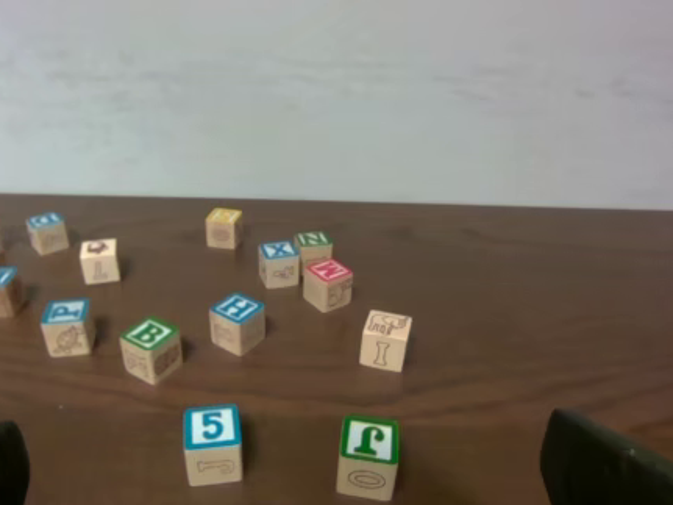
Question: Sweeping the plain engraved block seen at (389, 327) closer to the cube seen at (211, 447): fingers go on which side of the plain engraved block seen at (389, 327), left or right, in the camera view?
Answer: right

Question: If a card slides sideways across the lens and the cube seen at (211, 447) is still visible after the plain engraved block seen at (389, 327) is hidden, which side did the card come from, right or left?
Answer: right

